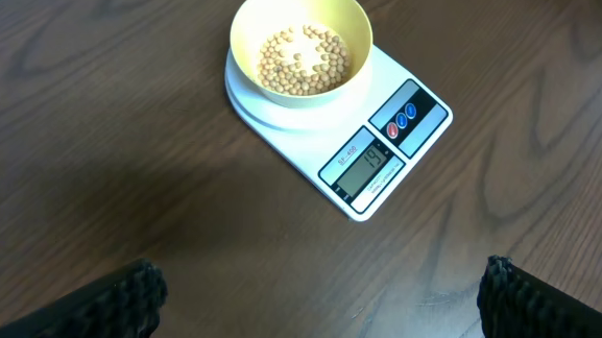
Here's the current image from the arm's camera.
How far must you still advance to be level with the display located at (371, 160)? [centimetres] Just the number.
21.6
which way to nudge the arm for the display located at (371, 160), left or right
right
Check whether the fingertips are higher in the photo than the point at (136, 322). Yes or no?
yes
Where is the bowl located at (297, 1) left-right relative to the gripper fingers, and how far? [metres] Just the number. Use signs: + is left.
0.025
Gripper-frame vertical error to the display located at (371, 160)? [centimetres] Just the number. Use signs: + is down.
6.6
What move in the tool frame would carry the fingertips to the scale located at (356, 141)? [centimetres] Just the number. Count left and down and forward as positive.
-3.0, 5.1, 22.6
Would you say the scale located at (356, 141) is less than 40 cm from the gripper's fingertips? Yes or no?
yes
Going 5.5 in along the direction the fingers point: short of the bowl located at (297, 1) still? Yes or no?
yes
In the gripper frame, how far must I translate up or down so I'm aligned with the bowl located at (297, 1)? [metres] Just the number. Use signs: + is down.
-0.068
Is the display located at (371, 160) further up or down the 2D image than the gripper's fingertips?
up
